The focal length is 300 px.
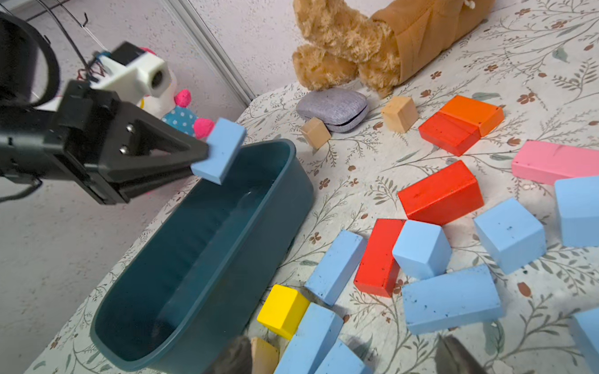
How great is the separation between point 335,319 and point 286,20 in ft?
1.974

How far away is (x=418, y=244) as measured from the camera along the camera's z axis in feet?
0.674

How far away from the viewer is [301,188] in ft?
1.135

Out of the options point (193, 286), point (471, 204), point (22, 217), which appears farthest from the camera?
point (22, 217)

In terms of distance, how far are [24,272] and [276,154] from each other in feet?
1.574

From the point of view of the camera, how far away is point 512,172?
0.752 ft

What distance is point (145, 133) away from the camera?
0.286 m

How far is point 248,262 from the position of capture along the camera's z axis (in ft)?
0.952

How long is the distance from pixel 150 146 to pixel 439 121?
0.932ft

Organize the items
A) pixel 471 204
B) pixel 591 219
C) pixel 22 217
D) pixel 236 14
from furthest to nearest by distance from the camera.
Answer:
pixel 236 14 > pixel 22 217 > pixel 471 204 > pixel 591 219

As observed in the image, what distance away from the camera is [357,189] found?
0.332 meters

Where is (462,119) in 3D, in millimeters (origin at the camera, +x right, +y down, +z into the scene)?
(169, -65, 285)

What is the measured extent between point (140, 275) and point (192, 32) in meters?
0.591

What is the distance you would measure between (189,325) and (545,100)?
0.366 meters

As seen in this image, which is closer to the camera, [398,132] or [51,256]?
[398,132]

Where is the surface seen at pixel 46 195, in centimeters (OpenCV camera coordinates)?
(-42.5, 1.4, 58.5)

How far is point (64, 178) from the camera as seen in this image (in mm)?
283

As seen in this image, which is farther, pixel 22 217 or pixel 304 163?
pixel 22 217

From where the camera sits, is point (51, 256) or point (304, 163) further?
point (51, 256)

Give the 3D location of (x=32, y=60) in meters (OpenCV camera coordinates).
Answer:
(-0.224, -0.101, 0.294)

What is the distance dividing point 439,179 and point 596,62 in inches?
7.91

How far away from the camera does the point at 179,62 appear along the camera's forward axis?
2.446 feet

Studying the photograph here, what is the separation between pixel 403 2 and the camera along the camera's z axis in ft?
1.183
